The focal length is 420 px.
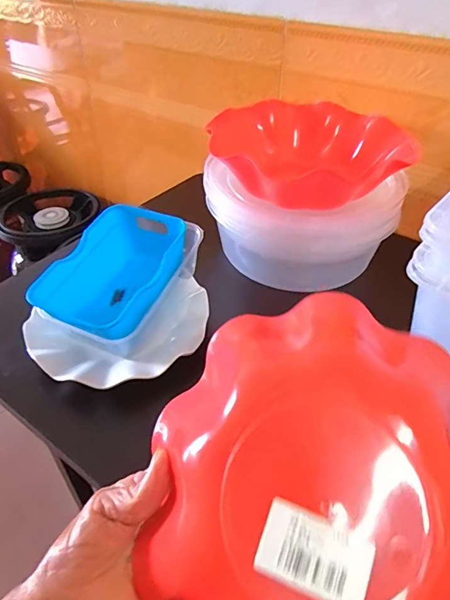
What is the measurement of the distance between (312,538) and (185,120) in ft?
2.423

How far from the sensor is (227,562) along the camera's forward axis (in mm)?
213

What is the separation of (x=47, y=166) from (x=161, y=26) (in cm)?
71.0

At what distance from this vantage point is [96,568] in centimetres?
25.7

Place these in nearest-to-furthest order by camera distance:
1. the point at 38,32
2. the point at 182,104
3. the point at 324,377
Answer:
1. the point at 324,377
2. the point at 182,104
3. the point at 38,32

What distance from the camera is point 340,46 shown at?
51.8 centimetres

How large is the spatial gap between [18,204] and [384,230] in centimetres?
87.5

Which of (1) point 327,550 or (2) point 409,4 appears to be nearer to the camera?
(1) point 327,550

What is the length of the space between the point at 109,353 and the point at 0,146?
5.881ft

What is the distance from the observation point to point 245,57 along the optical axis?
61.0cm

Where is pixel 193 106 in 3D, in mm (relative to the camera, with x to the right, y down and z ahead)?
(-56, -351, 741)

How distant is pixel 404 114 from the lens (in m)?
0.520

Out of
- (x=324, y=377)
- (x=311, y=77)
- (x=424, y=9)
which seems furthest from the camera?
(x=311, y=77)

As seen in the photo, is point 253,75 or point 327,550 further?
point 253,75

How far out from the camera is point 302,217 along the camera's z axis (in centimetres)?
44.0

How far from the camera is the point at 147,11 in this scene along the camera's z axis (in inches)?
25.59

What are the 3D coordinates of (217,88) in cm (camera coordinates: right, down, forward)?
(-1.3, -35.1, 67.6)

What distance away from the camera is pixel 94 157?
3.590 ft

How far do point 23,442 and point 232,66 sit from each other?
146.4 centimetres

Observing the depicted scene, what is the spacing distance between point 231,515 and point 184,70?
693 mm

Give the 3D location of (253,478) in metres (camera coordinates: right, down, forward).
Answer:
(0.015, 0.089, 0.221)

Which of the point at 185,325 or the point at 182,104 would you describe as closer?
the point at 185,325

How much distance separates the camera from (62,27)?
827 mm
